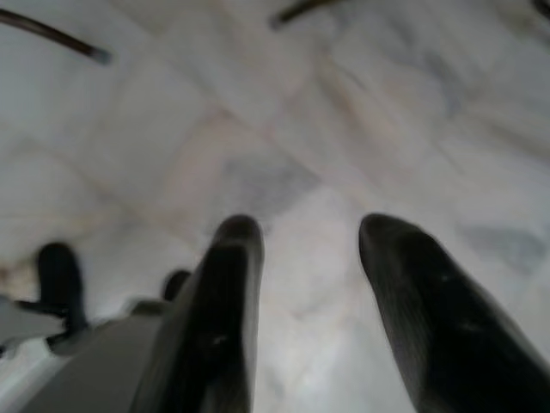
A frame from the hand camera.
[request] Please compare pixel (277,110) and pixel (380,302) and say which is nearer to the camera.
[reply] pixel (380,302)
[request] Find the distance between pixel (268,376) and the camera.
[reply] 635 mm
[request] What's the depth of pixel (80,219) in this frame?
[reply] 622 mm
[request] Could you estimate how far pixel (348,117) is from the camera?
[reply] 706 mm
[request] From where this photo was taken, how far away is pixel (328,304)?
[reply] 659 mm
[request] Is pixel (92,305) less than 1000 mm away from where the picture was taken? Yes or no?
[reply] yes
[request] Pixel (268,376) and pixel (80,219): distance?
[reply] 444 mm
